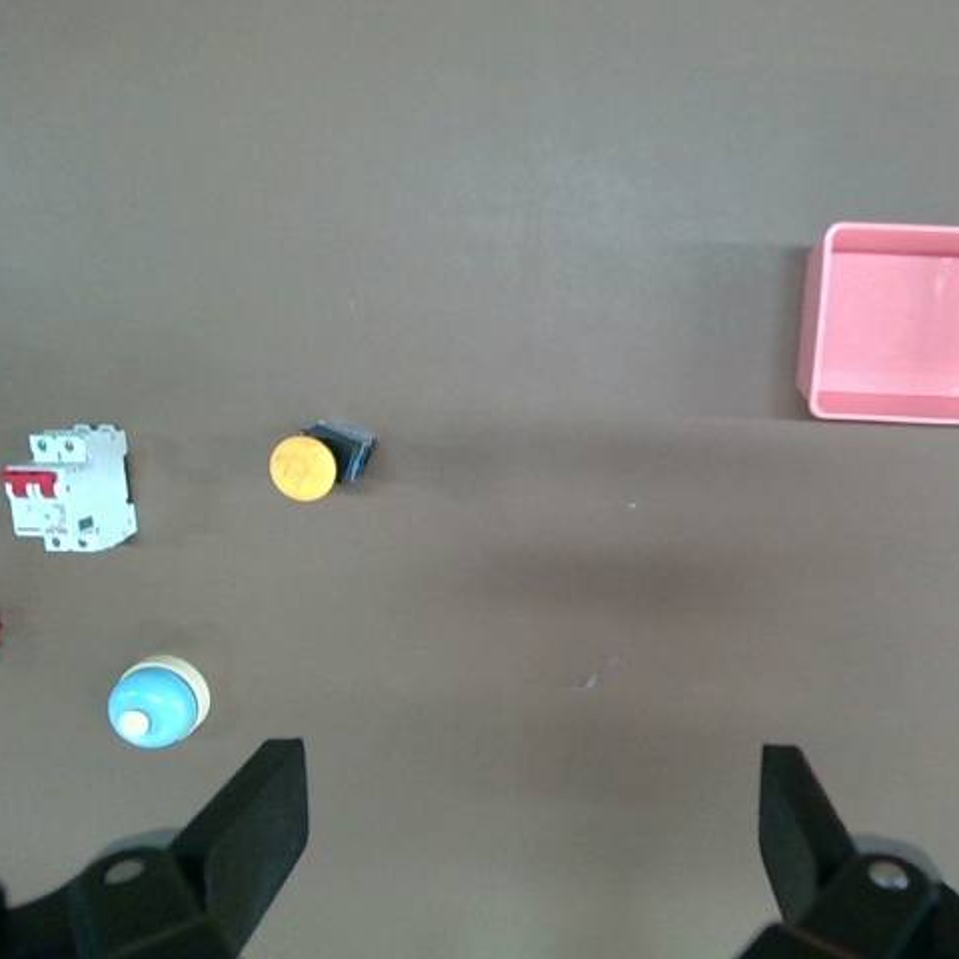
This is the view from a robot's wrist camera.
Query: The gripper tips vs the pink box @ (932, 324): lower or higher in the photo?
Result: Lower
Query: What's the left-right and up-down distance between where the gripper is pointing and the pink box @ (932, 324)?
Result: 9.3 inches to the right; 4.8 inches up
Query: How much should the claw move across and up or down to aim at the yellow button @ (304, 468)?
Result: 6.1 inches to the left; 1.3 inches up
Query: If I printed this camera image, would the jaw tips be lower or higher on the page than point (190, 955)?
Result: Higher
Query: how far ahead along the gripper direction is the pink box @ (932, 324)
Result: Approx. 13.9 inches
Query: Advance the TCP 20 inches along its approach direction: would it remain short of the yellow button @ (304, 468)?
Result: No
